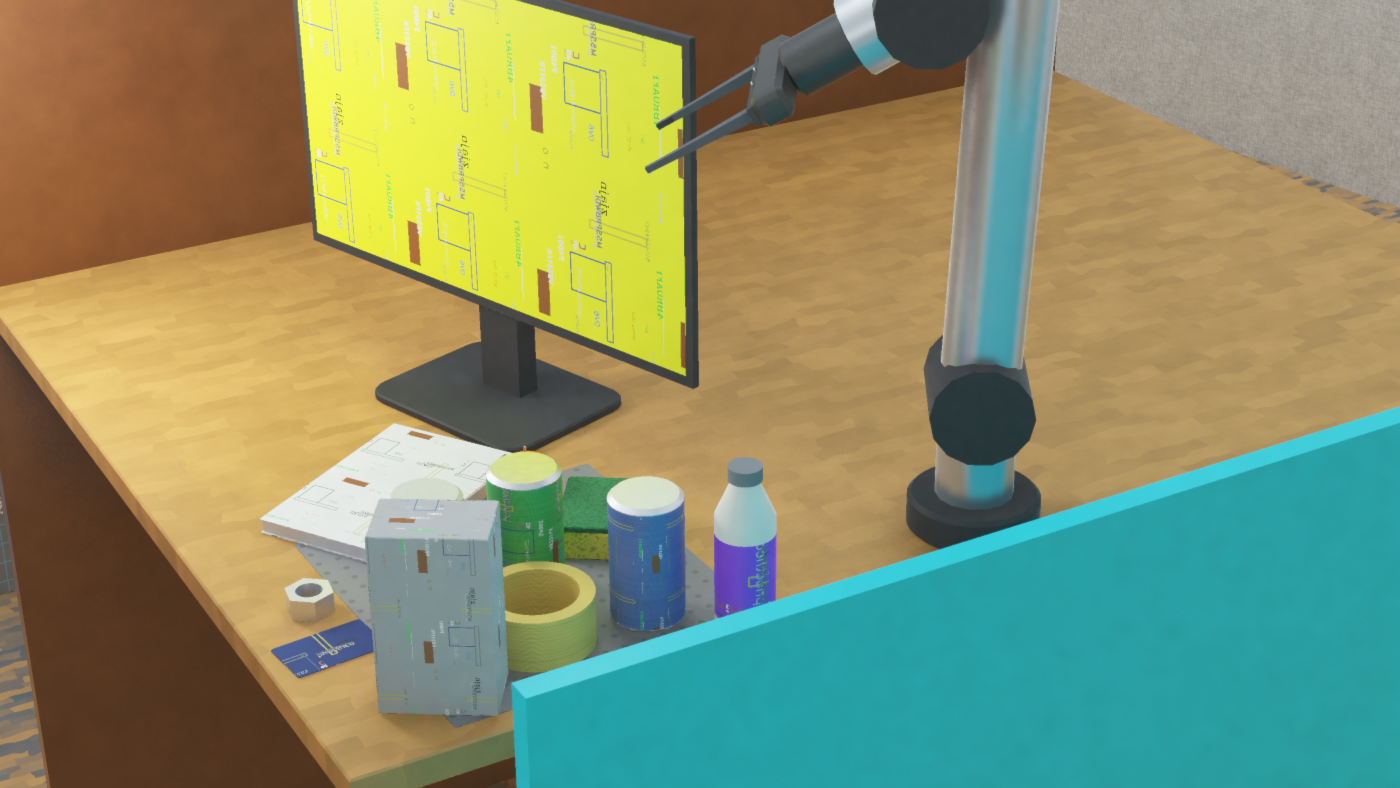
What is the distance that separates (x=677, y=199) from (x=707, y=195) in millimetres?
802

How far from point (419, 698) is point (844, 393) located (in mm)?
697

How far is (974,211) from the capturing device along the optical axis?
6.759 feet

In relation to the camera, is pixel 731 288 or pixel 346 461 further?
pixel 731 288

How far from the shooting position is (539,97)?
225.8 centimetres

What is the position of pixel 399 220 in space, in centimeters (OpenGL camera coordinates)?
(-31.1, 17.9, -247.0)

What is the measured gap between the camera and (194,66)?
275.7 cm

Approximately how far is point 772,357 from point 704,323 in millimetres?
114

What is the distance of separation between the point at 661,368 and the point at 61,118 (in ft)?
2.815

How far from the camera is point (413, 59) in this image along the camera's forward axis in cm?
236.6

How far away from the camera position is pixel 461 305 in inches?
105.67

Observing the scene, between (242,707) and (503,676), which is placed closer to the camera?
(503,676)

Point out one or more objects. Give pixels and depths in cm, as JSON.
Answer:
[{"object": "nut", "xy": [309, 600], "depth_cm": 207.8}, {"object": "monitor", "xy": [510, 193], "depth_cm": 233.5}]

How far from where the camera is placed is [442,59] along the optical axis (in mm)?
2336

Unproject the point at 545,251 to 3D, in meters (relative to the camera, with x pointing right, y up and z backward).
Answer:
(-0.151, 0.139, -2.329)

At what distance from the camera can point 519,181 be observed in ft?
7.611

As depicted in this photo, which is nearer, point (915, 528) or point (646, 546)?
point (646, 546)

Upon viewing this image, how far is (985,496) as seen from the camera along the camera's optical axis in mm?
2176
